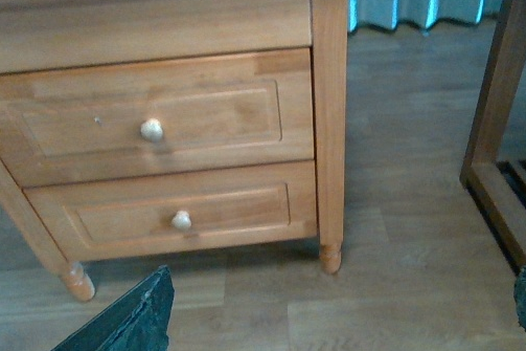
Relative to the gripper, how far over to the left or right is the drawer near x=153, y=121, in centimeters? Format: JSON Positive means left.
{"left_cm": 17.5}
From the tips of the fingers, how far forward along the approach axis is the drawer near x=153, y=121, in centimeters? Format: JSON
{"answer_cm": 36.2}
